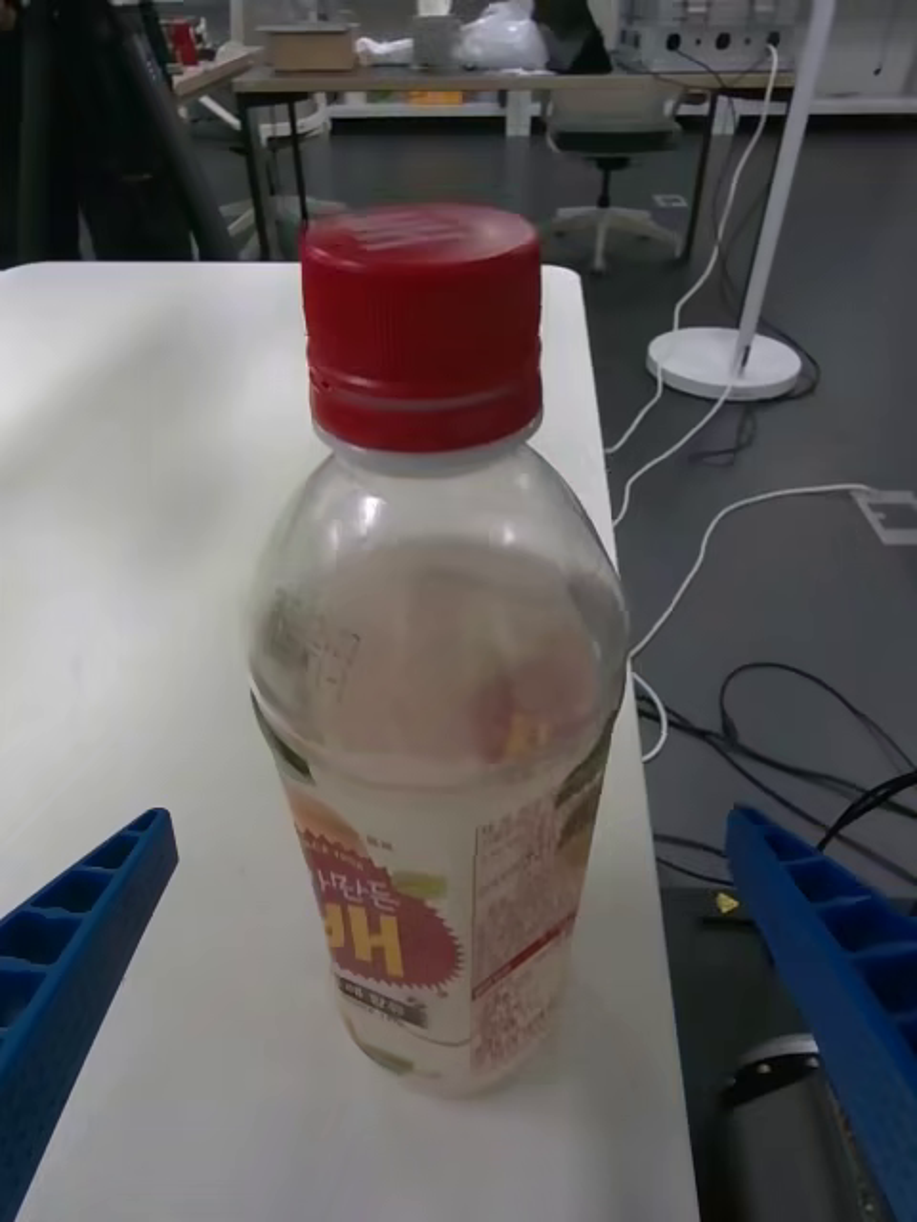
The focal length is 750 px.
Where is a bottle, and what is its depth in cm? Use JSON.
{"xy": [438, 663], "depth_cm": 10.8}
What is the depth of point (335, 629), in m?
0.108
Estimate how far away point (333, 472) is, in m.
0.112
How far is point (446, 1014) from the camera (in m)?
0.171
